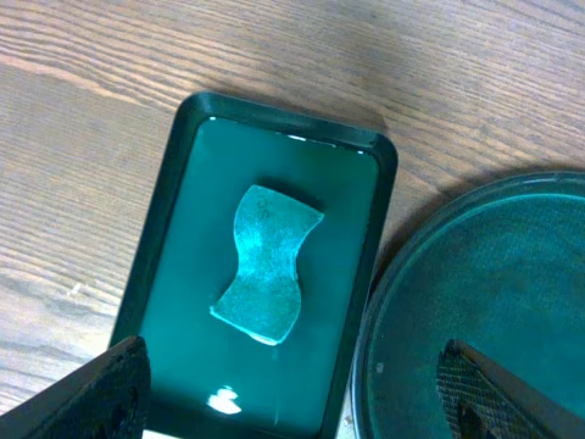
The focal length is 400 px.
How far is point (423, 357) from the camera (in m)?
0.340
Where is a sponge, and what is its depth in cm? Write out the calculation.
Location: (265, 265)
Edge pixels: (248, 335), (285, 196)
Size in the image = √((285 - 248)² + (335 - 196)²) = 144 px
Real size ≈ 11.5 cm
Depth = focal length · real size / size in the image = 400 · 11.5 / 144 = 31.9 cm
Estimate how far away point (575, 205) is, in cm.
35.5
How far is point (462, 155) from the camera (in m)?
0.365
